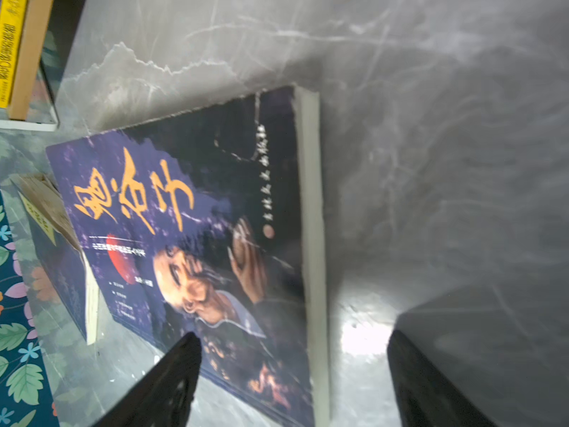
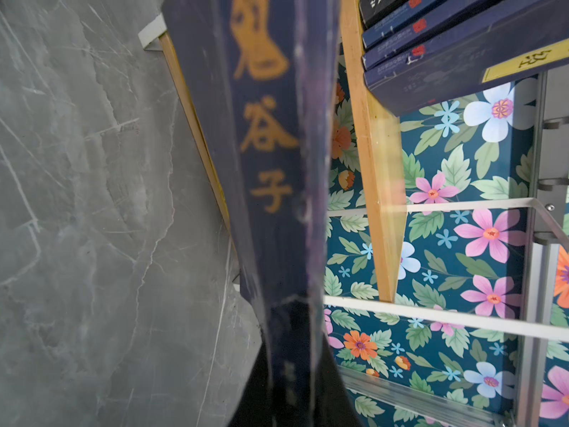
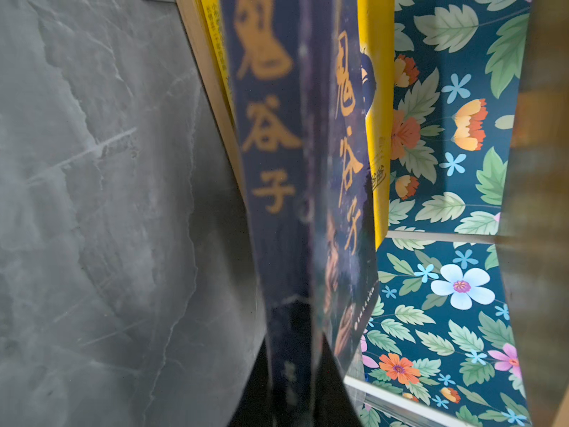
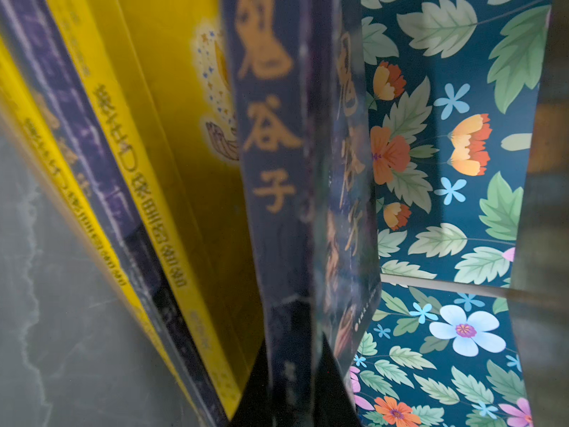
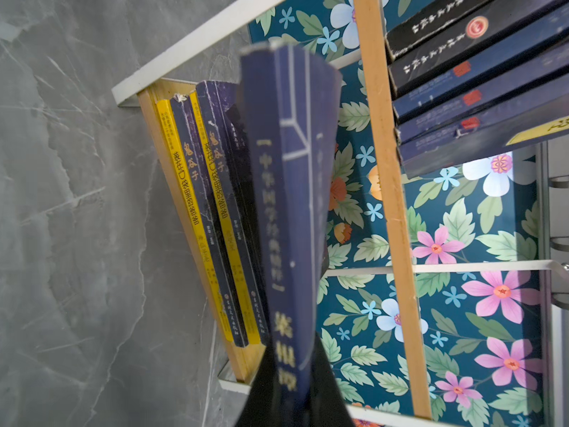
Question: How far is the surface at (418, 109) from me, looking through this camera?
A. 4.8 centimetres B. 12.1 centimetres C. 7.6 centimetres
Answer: B

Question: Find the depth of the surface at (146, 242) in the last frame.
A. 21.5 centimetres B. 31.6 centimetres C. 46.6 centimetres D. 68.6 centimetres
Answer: A

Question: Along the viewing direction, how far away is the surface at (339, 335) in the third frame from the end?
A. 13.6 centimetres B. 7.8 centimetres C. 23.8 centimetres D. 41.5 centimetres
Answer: A

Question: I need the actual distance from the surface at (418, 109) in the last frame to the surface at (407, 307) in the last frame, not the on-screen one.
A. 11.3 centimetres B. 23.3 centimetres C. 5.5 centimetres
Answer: A

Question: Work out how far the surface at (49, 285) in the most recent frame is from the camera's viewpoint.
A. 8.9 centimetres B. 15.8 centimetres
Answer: B

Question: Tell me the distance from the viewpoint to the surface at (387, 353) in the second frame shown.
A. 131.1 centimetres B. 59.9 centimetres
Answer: B

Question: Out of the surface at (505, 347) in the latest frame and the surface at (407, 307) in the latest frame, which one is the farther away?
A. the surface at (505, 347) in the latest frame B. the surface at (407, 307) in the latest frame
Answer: A

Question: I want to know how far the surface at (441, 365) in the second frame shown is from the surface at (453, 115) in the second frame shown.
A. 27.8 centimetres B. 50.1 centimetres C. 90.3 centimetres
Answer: B

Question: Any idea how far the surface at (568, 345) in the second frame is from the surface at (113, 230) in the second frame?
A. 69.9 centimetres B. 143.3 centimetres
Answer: A

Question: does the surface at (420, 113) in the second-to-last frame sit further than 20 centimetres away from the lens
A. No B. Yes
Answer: B

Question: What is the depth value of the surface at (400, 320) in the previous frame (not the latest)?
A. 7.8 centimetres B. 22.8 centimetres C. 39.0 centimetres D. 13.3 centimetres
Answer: C

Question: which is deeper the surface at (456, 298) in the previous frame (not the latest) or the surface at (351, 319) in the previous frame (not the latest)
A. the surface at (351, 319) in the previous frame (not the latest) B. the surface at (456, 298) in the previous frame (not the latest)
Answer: B

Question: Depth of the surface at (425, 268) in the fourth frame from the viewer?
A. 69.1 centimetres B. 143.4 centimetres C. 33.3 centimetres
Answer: C

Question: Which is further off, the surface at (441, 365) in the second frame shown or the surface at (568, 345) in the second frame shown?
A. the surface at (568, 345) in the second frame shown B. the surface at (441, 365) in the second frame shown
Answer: B

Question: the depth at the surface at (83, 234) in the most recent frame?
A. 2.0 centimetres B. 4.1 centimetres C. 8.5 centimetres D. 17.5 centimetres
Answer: D

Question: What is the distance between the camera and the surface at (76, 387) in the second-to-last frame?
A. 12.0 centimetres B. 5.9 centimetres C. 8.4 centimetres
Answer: A

